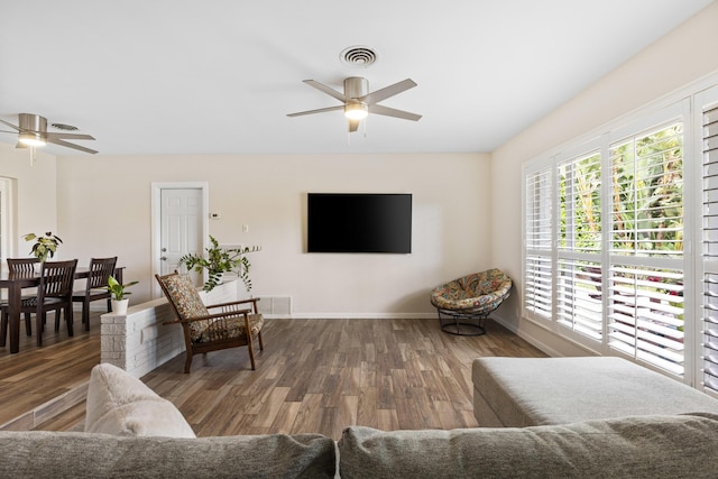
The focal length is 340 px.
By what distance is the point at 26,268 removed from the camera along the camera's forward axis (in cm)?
391

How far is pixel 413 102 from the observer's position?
3.17 m

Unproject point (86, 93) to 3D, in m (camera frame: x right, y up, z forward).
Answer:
(-2.39, 1.28, 2.95)

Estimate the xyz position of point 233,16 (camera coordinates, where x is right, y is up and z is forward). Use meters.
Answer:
(-0.72, 1.28, 1.93)

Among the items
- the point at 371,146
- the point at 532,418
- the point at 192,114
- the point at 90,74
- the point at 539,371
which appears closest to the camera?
the point at 532,418

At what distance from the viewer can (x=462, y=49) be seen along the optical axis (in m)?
2.27

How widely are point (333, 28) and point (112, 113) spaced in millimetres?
2742

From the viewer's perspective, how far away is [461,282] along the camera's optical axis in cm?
483

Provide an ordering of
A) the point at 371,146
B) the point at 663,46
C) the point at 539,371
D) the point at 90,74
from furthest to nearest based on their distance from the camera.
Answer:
the point at 371,146, the point at 90,74, the point at 663,46, the point at 539,371

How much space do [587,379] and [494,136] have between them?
3291mm

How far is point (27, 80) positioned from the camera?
2678 millimetres

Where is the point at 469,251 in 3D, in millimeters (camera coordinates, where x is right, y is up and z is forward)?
(1643, -184, 4996)

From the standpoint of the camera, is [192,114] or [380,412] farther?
[192,114]

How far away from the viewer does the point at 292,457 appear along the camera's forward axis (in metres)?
0.58

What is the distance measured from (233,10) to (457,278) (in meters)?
4.21

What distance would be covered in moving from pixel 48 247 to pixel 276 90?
11.7 ft

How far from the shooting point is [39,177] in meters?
4.94

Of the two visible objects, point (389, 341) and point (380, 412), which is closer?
point (380, 412)

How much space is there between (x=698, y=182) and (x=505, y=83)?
1.47m

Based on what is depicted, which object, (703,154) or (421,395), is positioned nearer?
(703,154)

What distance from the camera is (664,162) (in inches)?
81.4

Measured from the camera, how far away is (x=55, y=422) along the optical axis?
2.19m

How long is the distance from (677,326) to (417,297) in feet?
10.4
